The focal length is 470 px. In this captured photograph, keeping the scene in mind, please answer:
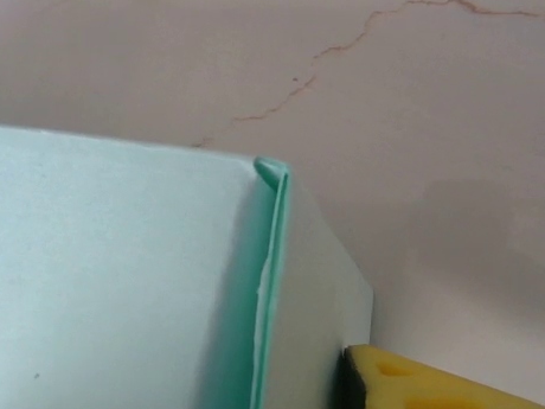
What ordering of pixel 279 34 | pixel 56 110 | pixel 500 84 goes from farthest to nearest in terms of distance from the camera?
pixel 56 110
pixel 279 34
pixel 500 84

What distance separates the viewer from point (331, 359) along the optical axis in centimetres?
8.9

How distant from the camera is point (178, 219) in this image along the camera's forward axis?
6.3 cm

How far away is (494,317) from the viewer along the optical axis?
0.427ft

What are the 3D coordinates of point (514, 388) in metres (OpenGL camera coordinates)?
(0.067, -0.051, -0.128)

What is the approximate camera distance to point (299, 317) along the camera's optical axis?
7.1 centimetres

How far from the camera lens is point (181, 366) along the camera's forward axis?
5.6 cm

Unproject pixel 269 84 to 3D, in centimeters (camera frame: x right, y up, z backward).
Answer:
(-0.1, 4.0, -15.6)

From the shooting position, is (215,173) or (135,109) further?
(135,109)

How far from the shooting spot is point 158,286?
60 mm

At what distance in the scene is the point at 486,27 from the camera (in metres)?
0.13

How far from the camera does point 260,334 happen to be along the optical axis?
2.38 inches

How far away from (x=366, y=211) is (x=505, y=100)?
51 mm

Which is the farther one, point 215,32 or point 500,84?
point 215,32

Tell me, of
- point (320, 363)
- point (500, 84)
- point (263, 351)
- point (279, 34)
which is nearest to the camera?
point (263, 351)

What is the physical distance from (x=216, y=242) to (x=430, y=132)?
9.8cm

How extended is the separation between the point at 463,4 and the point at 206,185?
4.44 inches

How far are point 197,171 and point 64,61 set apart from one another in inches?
6.01

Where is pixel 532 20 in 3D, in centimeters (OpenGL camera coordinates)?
(7.3, 5.2, -12.9)

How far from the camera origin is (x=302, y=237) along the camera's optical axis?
7.3 cm

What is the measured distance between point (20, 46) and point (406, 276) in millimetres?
181

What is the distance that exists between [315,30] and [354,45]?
14mm
